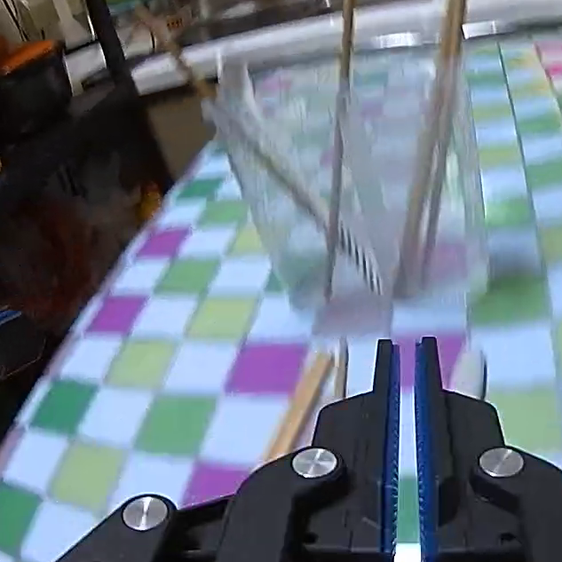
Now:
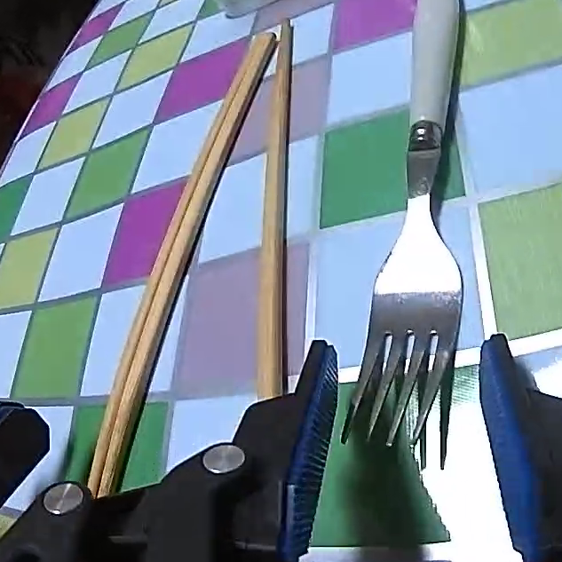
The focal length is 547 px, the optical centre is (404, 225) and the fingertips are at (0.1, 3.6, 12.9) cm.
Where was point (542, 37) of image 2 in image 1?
[536, 432]
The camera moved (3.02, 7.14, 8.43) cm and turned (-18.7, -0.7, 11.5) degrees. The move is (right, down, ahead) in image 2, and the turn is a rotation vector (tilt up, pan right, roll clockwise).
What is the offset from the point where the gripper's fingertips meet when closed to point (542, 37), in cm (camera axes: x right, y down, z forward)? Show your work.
Same point in image 1: (536, 432)
Lens distortion: too large to triangulate
Depth by eye: about 18.9 cm
Right of the camera: about 5.1 cm
Down from the camera: about -6.9 cm
Offset = (right, down, depth) - fingertips = (5.1, -6.9, 18.9) - (0.1, 3.6, 12.9) = (5.0, -10.5, 6.0) cm
Would the fingertips close on that exact spot? no
